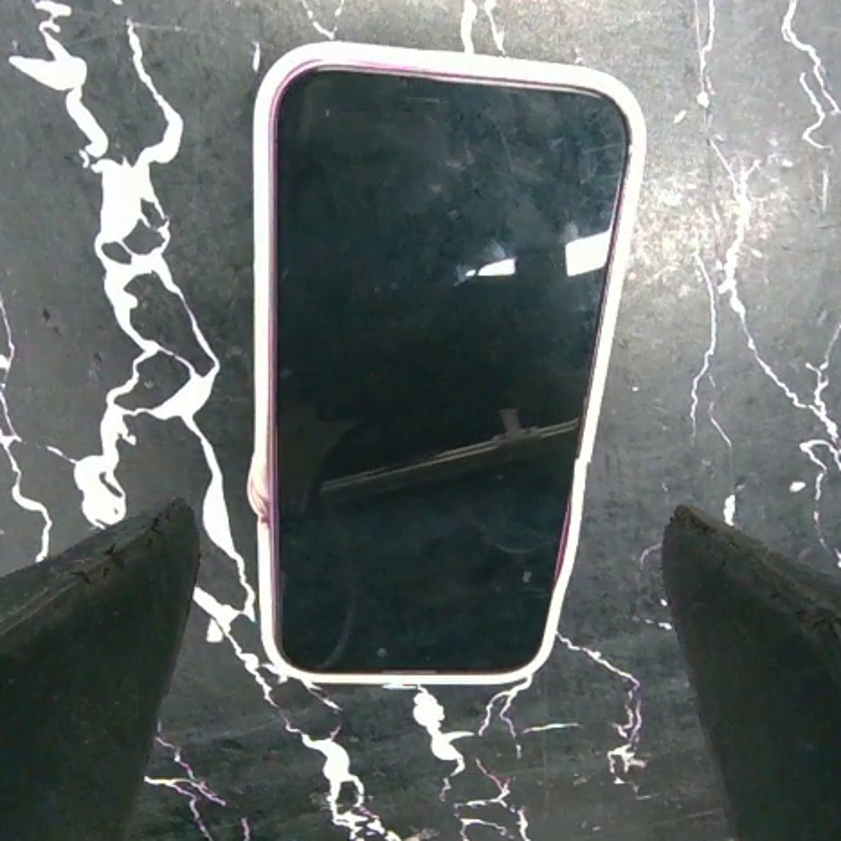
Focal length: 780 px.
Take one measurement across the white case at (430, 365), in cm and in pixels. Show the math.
Physical span ≈ 7.5 cm
Edges: (254, 361), (605, 370)
Span in pixels = √((605 − 254)² + (370 − 361)²) = 351 px
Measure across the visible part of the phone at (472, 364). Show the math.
Physical span ≈ 7.5 cm
Edges: (256, 361), (605, 366)
Span in pixels = √((605 − 256)² + (366 − 361)²) = 349 px
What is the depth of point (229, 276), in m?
0.169
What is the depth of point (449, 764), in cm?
23.8
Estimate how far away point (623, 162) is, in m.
0.153
